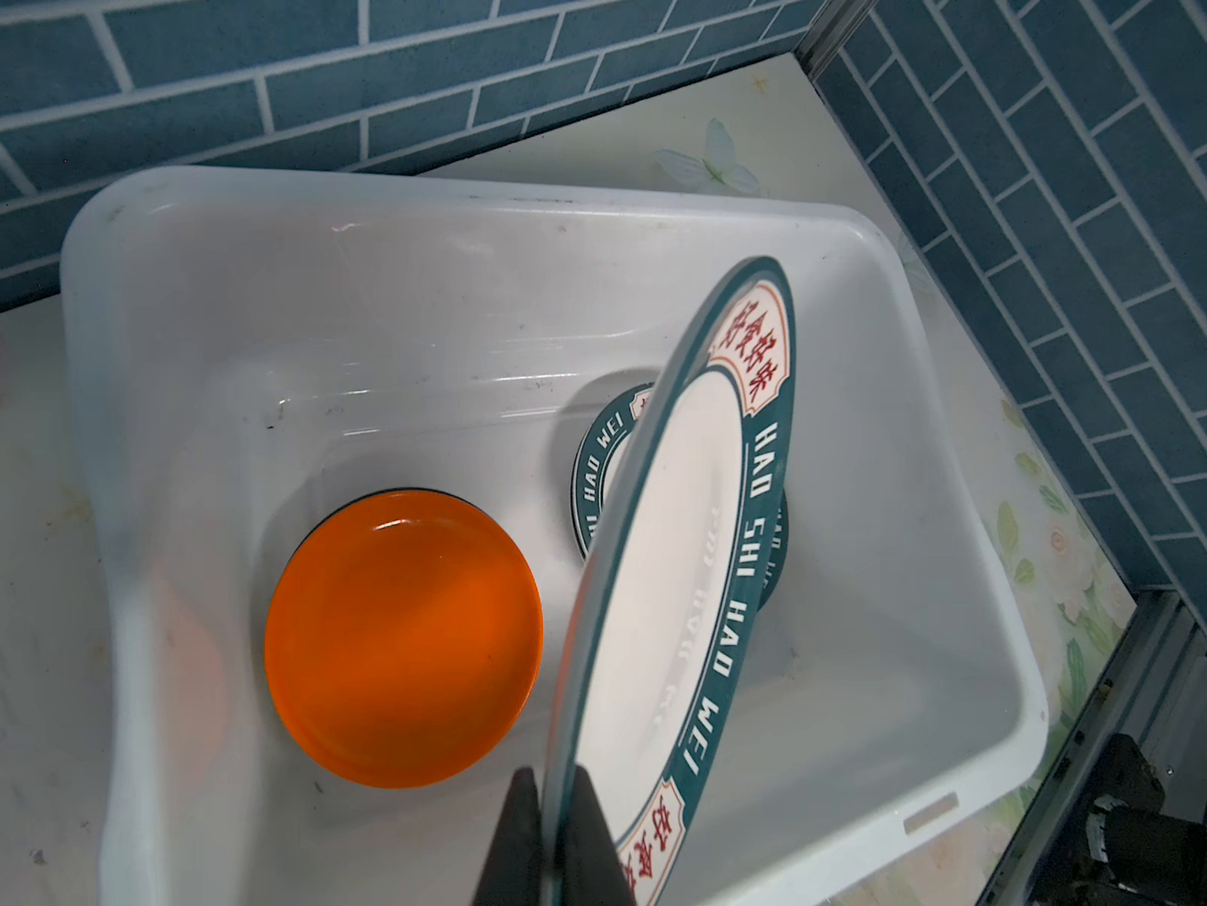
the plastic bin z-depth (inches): 11.3
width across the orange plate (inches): 5.9
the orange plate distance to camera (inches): 11.6
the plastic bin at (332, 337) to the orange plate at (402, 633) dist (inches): 6.4
